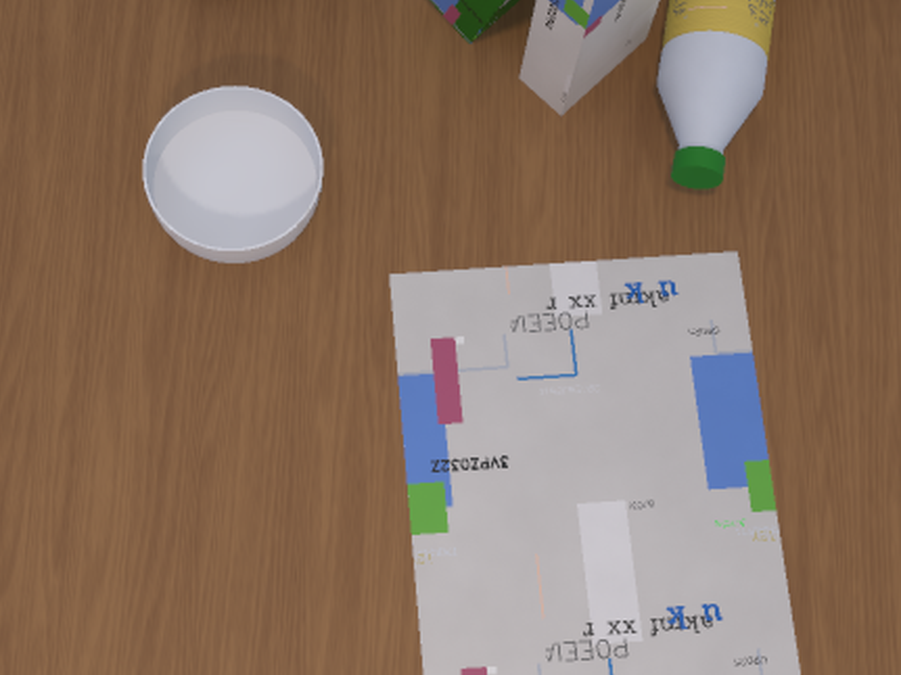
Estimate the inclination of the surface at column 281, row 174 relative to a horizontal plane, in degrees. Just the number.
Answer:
0
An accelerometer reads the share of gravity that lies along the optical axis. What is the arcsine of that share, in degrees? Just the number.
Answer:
70
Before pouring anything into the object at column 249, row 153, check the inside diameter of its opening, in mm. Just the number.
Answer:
104
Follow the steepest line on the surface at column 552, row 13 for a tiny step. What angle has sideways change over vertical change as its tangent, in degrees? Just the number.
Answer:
0
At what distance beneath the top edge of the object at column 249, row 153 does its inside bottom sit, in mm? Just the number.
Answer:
24
